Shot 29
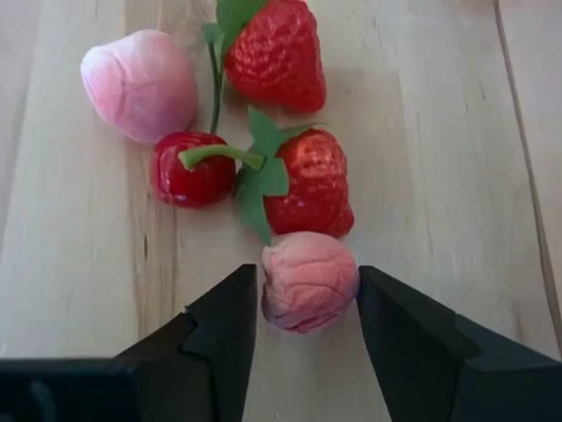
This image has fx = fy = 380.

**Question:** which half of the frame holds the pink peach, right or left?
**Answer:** Left

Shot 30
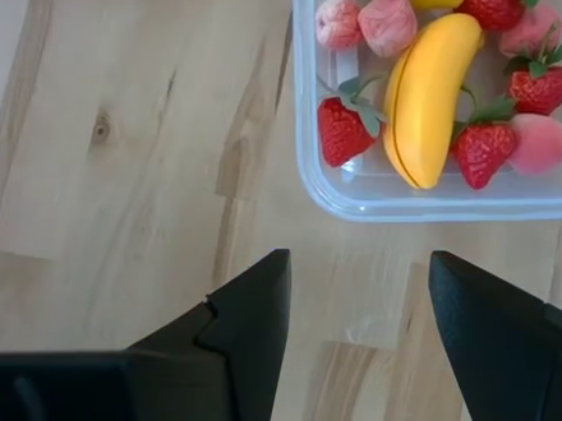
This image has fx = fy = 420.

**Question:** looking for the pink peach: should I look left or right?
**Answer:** Right

